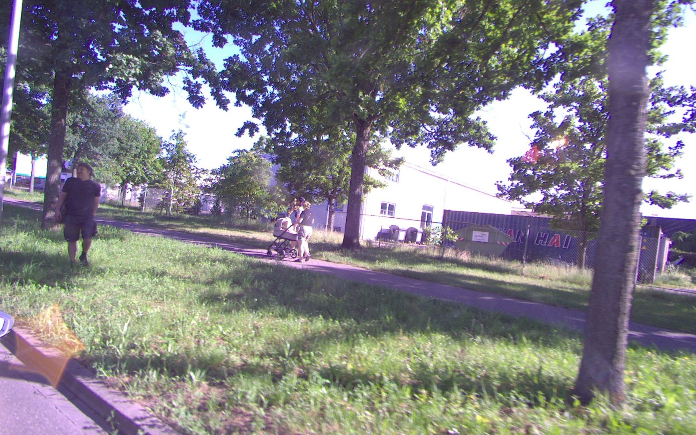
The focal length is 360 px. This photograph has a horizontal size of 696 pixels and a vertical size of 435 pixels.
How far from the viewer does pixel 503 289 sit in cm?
872

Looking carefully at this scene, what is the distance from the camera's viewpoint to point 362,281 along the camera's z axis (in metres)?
7.23

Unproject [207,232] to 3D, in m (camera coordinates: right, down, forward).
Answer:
(-6.20, 0.22, 15.66)

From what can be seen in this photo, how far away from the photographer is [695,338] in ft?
20.3

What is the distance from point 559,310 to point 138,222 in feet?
57.3

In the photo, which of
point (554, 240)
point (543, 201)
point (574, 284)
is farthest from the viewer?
point (554, 240)

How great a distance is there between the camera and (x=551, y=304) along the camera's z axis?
7.77 m

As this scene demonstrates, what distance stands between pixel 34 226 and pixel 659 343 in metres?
15.2

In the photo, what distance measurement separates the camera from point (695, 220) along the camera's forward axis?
59648 millimetres

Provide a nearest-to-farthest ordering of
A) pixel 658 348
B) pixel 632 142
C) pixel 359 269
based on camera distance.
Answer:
1. pixel 632 142
2. pixel 658 348
3. pixel 359 269

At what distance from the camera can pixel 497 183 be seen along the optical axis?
15.2 m

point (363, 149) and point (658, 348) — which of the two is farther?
point (363, 149)

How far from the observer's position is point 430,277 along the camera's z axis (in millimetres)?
9352

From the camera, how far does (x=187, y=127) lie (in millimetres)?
19467

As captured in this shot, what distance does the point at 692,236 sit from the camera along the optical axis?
48570 millimetres

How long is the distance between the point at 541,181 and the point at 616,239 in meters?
12.8

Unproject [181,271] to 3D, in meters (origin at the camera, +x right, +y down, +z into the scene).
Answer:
(-3.40, 0.86, 7.24)

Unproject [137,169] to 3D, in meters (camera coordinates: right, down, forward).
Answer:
(-26.98, -7.08, 45.55)

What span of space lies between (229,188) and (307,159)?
1229cm

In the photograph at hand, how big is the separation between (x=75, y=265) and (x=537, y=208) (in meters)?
16.3

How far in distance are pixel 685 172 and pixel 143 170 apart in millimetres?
58084

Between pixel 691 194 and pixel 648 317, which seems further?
pixel 691 194

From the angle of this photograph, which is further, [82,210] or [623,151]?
[82,210]
